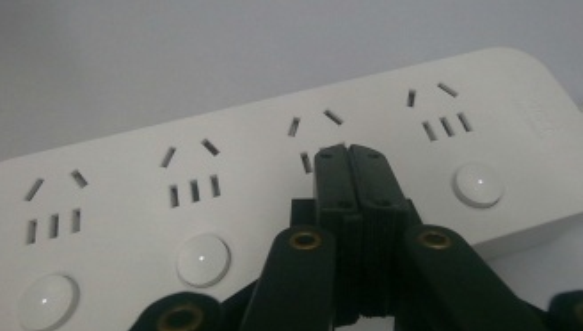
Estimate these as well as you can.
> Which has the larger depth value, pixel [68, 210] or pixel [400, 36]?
pixel [400, 36]
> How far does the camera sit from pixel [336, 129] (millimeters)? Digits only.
129
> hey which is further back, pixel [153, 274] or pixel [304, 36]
pixel [304, 36]
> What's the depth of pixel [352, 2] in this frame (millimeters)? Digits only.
203
